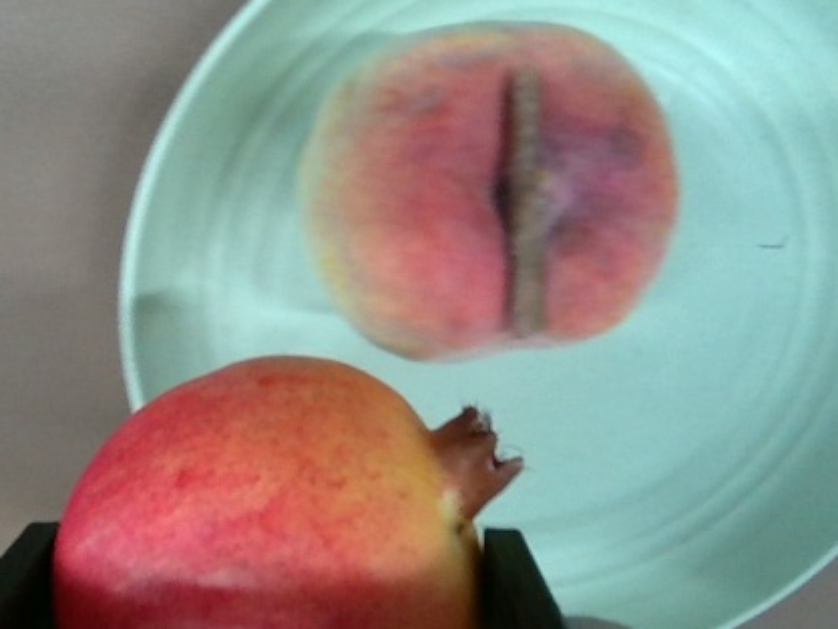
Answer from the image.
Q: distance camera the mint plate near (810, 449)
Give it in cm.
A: Around 23.3 cm.
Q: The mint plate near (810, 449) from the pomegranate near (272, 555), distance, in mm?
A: That's roughly 190 mm.
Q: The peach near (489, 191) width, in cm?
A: About 7.4 cm, judging by the image.
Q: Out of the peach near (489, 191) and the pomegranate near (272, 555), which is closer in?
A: The pomegranate is nearer.
